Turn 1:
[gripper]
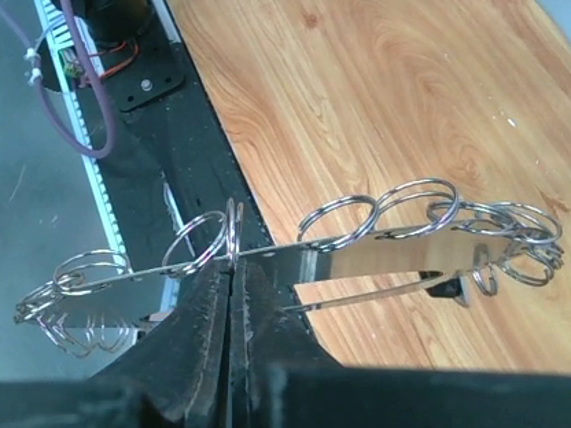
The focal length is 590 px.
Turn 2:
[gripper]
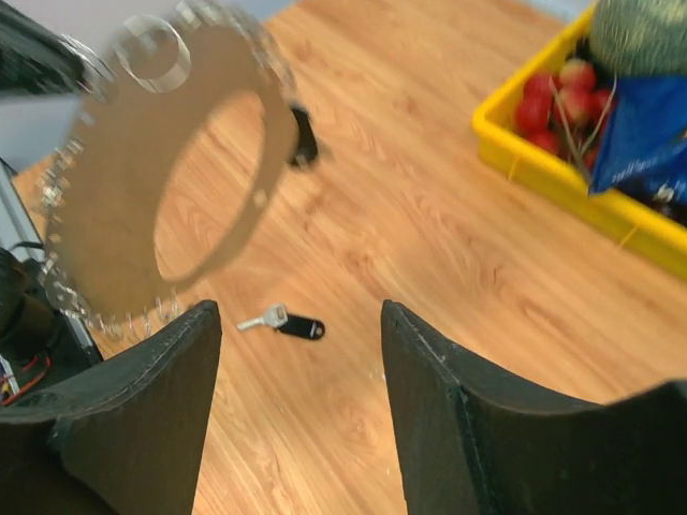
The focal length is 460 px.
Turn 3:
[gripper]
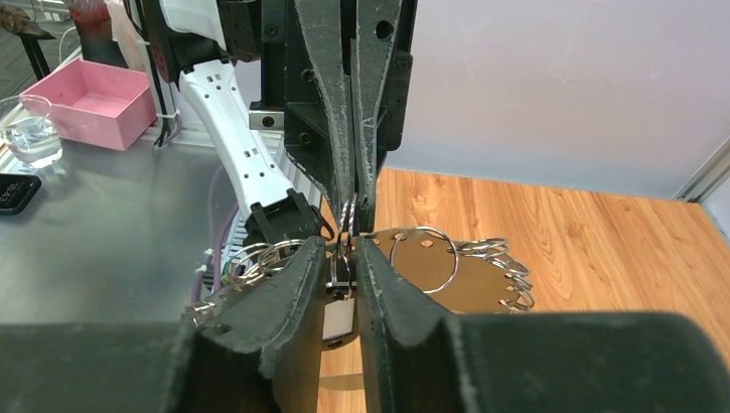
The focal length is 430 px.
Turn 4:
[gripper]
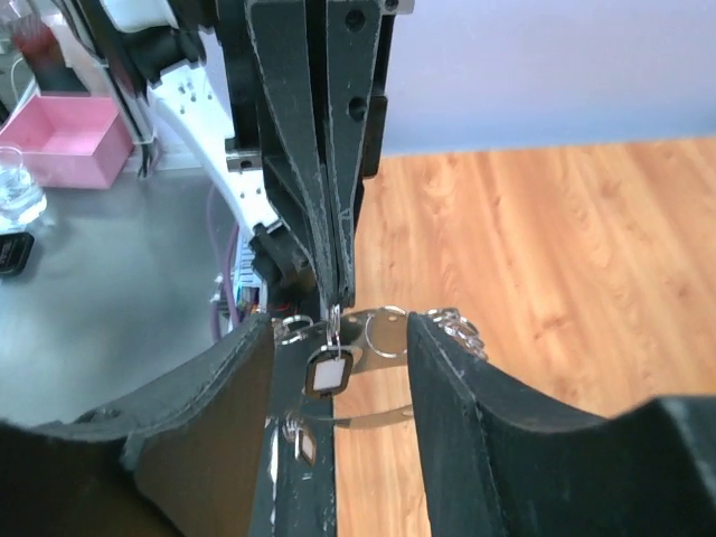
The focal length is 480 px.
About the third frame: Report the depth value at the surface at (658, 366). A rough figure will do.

3 centimeters

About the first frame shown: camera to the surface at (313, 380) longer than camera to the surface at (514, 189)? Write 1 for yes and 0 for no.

0

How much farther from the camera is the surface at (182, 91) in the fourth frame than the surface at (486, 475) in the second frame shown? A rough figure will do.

43 centimeters

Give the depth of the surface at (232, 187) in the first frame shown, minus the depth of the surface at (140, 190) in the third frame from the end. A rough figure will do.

32 centimeters

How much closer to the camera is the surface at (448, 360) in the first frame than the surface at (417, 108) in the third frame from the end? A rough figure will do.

15 centimeters

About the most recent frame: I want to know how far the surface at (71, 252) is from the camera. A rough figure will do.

69 centimeters

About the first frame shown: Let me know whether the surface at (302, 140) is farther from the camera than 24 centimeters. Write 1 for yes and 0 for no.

1

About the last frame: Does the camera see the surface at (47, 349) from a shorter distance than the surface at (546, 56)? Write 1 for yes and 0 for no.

1

